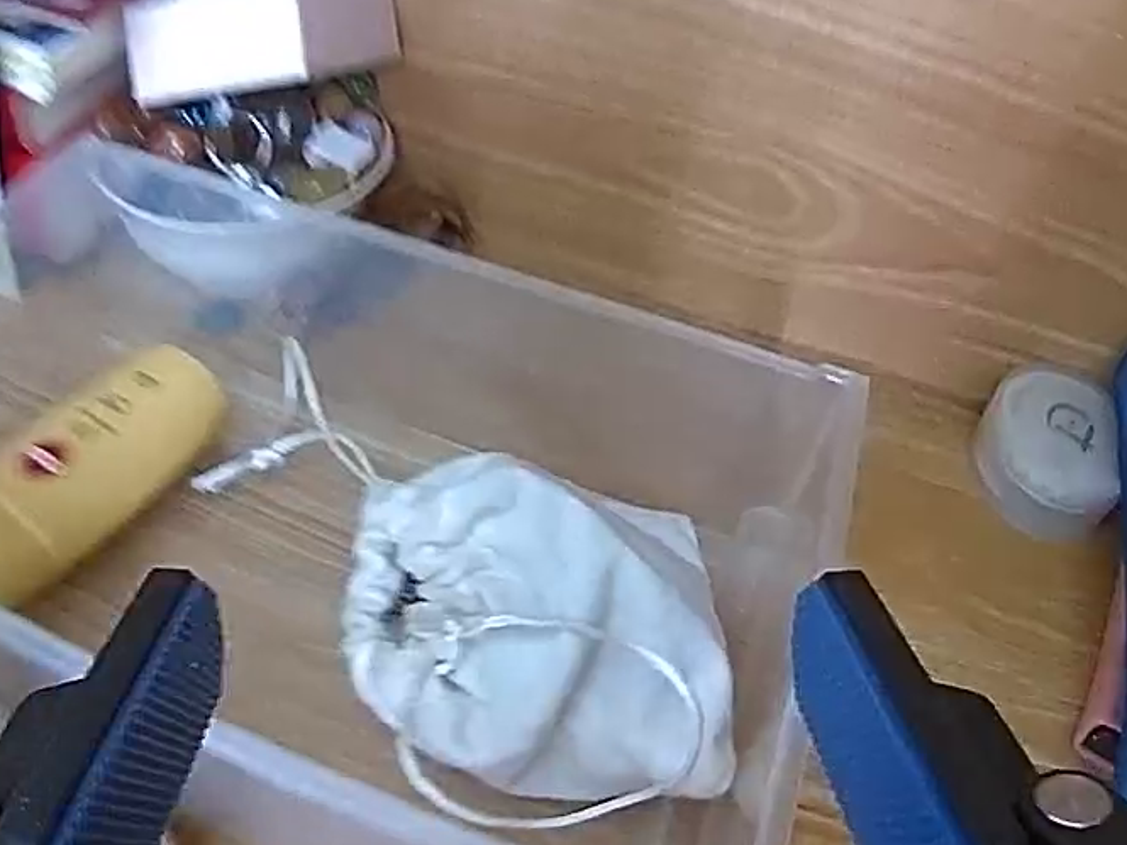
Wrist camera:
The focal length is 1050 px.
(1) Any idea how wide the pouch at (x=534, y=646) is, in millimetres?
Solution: 97 millimetres
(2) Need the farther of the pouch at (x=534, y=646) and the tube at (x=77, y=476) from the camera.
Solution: The tube
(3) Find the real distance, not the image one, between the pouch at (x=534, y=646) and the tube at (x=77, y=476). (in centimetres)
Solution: 14 centimetres
